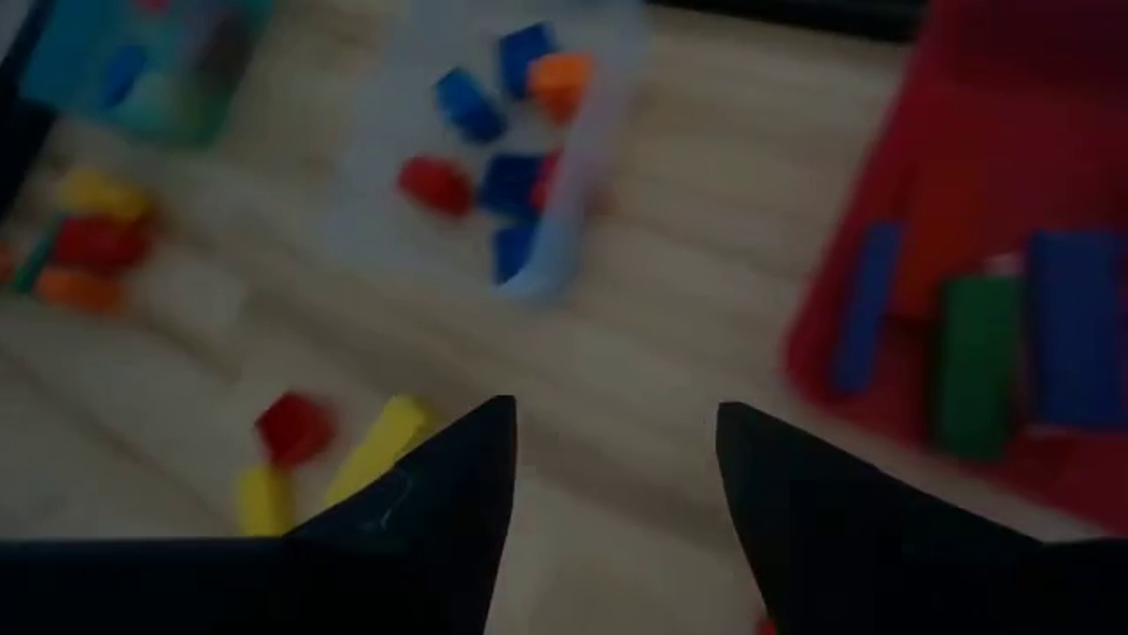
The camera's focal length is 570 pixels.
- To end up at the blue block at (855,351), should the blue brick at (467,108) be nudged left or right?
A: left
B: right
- B
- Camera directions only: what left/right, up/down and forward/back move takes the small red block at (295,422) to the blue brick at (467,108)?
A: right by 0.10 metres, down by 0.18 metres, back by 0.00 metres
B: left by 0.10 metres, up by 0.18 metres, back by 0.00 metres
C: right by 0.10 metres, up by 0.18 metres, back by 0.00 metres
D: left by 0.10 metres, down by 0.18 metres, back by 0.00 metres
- C
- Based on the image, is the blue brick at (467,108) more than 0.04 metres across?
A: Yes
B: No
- B
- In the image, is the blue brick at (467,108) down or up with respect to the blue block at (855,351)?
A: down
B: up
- B
